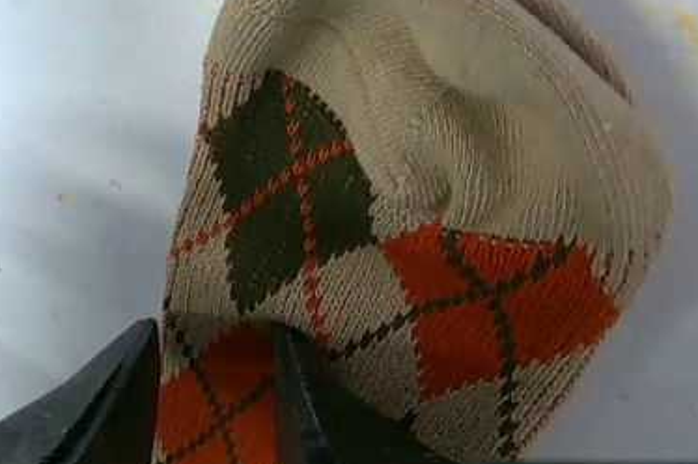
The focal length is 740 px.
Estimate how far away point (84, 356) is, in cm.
20.2
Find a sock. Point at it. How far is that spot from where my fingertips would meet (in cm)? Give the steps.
Where the fingertips would meet: at (214, 341), depth ≈ 14.9 cm
Sock: at (426, 187), depth ≈ 11.0 cm
Forward = object depth - fingertip depth = 11.0 - 14.9 = -3.9 cm
Right of the fingertips ≈ 3.3 cm
Down from the fingertips ≈ -2.8 cm
Total distance = sqrt(forward^2 + right^2 + down^2) = sqrt((-3.9)^2 + 3.3^2 + (-2.8)^2) = 5.8 cm
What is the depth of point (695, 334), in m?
0.10
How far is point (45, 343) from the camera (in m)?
0.21
